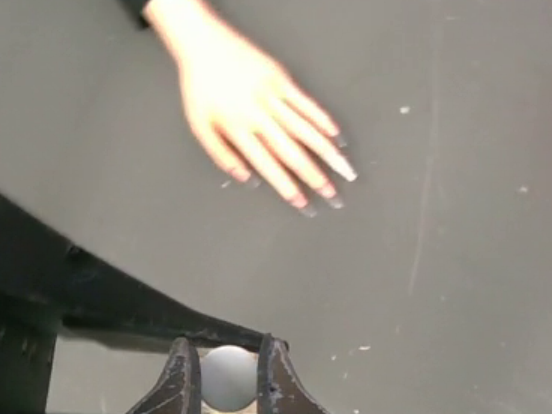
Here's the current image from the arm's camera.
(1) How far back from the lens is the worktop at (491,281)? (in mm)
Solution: Approximately 457 millimetres.
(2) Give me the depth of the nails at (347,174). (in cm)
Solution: Approximately 47.8 centimetres.
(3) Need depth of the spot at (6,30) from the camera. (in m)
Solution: Approximately 0.572 metres.
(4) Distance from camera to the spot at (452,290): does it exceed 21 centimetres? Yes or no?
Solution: Yes.
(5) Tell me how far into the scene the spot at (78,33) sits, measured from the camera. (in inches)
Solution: Approximately 22.1 inches.
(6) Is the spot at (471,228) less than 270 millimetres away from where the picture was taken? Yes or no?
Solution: No.
